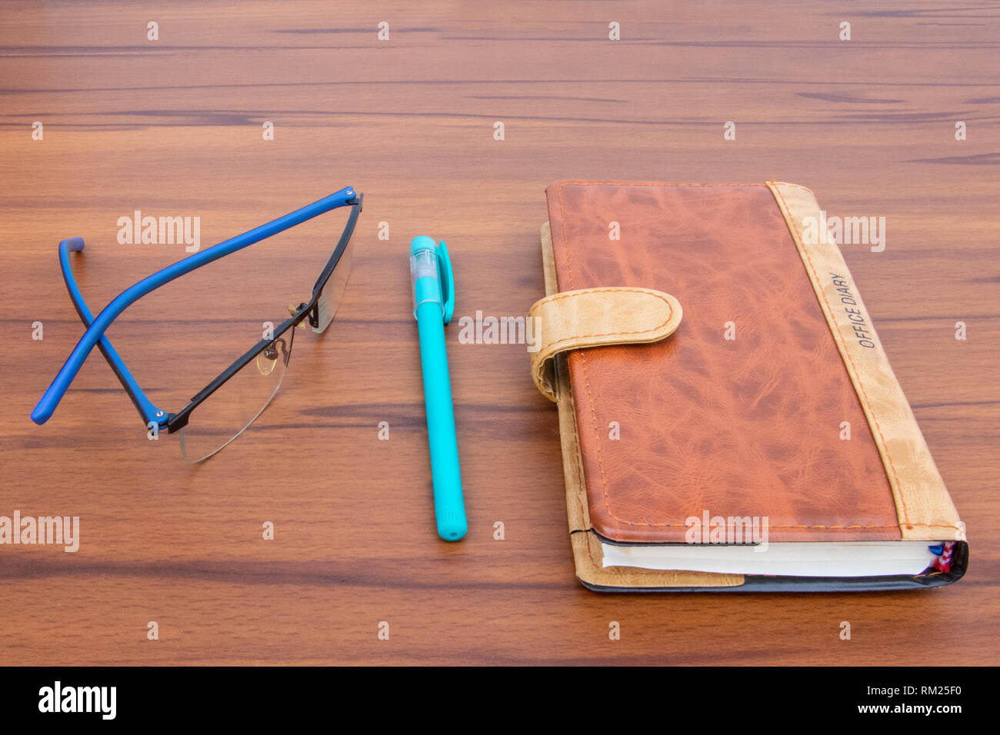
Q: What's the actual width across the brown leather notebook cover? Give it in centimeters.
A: About 12.8 cm.
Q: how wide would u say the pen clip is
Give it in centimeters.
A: About 0.5 cm.
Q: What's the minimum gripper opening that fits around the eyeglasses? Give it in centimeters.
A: About 12.8 cm.
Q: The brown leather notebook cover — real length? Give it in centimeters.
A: About 18.4 cm.
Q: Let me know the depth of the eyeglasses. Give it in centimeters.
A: About 40.0 cm.
